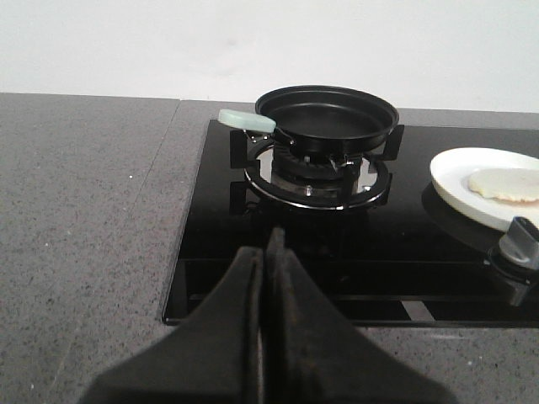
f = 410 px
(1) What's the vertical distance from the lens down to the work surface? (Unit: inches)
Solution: 10.0 inches
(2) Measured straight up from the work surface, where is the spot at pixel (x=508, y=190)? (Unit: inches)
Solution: 0.9 inches
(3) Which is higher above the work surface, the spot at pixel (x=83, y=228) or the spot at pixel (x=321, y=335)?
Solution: the spot at pixel (x=321, y=335)
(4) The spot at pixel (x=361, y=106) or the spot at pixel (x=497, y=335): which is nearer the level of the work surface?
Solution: the spot at pixel (x=497, y=335)
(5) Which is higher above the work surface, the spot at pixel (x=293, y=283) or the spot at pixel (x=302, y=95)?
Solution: the spot at pixel (x=293, y=283)
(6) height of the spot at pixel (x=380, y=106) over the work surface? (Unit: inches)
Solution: 3.4 inches
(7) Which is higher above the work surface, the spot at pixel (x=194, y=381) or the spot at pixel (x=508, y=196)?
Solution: the spot at pixel (x=194, y=381)
